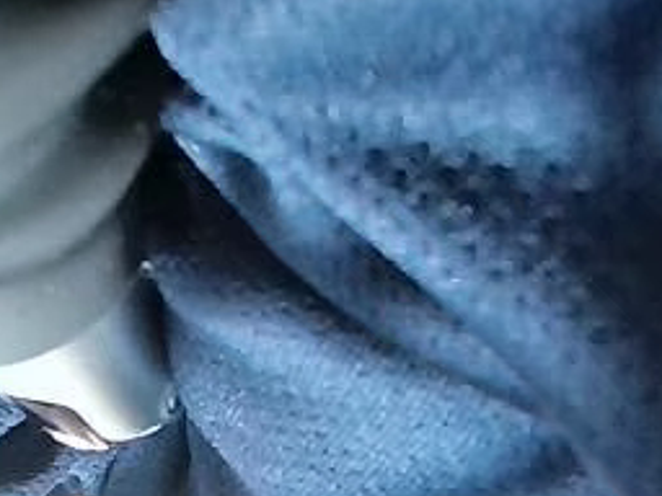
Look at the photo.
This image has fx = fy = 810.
[request] Depth estimate for the spot at <557, 401>, please.
1: 12.1 centimetres
2: 21.1 centimetres
3: 6.9 centimetres
4: 3.9 centimetres
[reply] 3
[request] Report the point-to-point distance between the spot at <614, 293> and the spot at <138, 329>.
1: 4.5 centimetres
2: 7.6 centimetres
[reply] 1
[request] What is the depth value of the spot at <60, 378>?
1: 8.0 centimetres
2: 4.0 centimetres
[reply] 1
[request] From the camera, how far is the spot at <138, 329>?
1: 2.6 centimetres
2: 4.6 centimetres
3: 1.5 centimetres
4: 8.2 centimetres
[reply] 4
